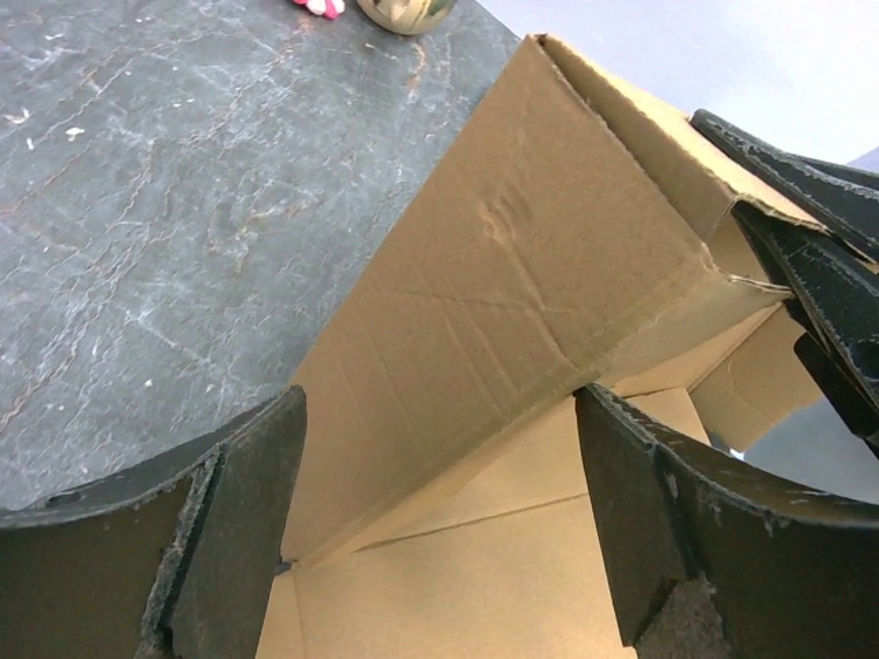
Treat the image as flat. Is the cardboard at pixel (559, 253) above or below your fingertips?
Above
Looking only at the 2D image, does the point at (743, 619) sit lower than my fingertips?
Yes
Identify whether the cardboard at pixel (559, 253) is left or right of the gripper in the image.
Right
